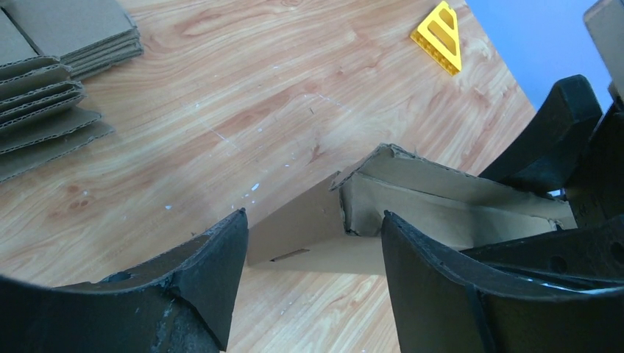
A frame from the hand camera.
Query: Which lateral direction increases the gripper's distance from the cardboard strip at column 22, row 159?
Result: Right
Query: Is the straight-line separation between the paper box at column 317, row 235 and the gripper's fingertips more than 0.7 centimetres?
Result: Yes
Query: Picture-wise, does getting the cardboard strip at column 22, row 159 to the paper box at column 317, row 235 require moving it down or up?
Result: Down
